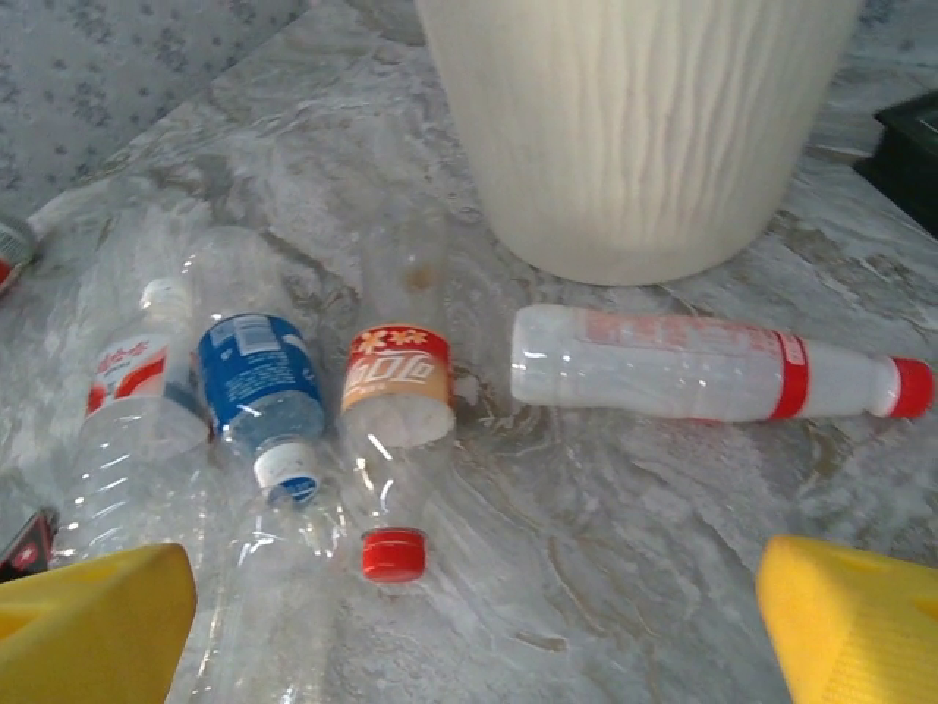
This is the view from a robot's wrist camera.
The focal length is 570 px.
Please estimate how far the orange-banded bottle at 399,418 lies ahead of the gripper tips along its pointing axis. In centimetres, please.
18.2 centimetres
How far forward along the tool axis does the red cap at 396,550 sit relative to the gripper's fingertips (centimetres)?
13.1 centimetres
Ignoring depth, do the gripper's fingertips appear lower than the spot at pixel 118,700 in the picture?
no
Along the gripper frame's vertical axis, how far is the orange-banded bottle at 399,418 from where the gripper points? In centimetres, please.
down 8.4 centimetres
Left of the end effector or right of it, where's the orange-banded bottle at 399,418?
left
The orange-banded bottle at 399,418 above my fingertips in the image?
yes
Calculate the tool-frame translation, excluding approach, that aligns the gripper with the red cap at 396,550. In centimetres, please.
left 3.5 centimetres / down 12.3 centimetres
